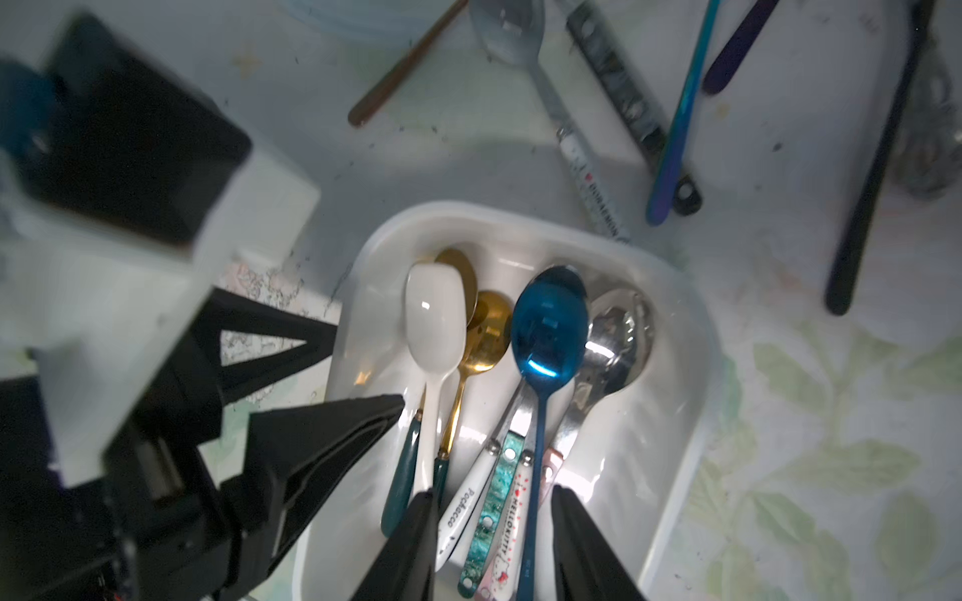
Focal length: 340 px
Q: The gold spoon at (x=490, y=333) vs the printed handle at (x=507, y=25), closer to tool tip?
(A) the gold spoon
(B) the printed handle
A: A
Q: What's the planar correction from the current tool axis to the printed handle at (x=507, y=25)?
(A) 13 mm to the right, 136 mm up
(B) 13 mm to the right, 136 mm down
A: A
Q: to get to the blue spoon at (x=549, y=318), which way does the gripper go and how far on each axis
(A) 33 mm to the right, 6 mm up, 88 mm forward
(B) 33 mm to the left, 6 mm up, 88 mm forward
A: A
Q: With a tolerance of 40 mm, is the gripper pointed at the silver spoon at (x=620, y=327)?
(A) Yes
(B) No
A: B
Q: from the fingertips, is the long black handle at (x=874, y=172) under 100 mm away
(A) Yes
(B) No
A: B
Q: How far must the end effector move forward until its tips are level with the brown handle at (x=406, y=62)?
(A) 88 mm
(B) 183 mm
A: B
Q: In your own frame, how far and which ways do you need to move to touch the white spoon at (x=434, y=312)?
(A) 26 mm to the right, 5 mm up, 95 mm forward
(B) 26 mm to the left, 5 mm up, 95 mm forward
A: B
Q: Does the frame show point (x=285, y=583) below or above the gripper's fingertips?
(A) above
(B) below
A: B
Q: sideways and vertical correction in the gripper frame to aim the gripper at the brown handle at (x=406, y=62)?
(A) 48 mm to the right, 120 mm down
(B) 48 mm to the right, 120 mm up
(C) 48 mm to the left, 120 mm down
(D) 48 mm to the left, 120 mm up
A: D
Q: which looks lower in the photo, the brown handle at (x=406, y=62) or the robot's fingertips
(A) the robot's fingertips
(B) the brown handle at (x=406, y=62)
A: A
